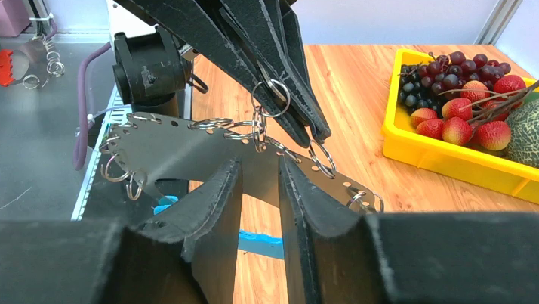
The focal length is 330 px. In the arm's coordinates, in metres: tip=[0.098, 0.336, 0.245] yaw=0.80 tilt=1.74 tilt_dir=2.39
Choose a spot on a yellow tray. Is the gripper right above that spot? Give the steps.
Yellow tray: pixel (525, 182)
Going straight down, the gripper lands: below the image
Error right in the image ≈ 0.355 m
Error up in the image ≈ 0.165 m
Image right, in the arm's axes = (cos(yaw), sin(yaw)) = (cos(0.80), sin(0.80)) = (0.697, 0.717)
Image up, in the arm's axes = (-sin(yaw), cos(yaw)) = (-0.717, 0.697)
Move = error right * image right + error up * image up = 0.355 * (0.697, 0.717) + 0.165 * (-0.717, 0.697) = (0.129, 0.370) m
Goal = tip + move = (0.098, 0.336) + (0.129, 0.370) = (0.227, 0.706) m
Length of the move = sqrt(0.129^2 + 0.370^2) = 0.392 m
Lined up (within 0.02 m)? 0.392 >= 0.02, so no
